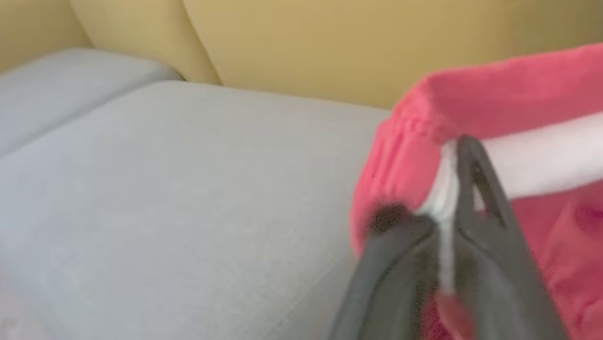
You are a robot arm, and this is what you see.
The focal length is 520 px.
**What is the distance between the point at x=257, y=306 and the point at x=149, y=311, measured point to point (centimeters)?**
~13.8 centimeters.

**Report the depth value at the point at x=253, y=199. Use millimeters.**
~770 millimeters.

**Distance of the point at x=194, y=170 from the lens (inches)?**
~36.1 inches.

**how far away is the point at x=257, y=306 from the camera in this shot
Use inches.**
~24.3 inches.

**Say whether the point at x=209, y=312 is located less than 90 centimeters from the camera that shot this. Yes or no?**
Yes.

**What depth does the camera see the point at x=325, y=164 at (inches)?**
~31.0 inches.

